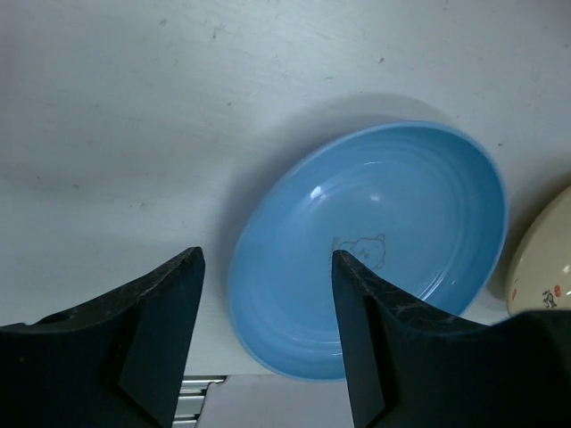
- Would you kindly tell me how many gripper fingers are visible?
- Two gripper fingers are visible.
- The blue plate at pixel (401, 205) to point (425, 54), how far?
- 9 cm.
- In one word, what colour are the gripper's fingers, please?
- Black
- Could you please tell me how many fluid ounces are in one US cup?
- Eight fluid ounces
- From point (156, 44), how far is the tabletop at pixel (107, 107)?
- 4 cm.
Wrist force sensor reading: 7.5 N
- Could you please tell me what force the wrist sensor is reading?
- The wrist force sensor is reading 7.5 N.
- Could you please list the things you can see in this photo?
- There is a blue dish, part of a cream-coloured dish, a pale surface, a shiny metal piece and two black gripper fingers.
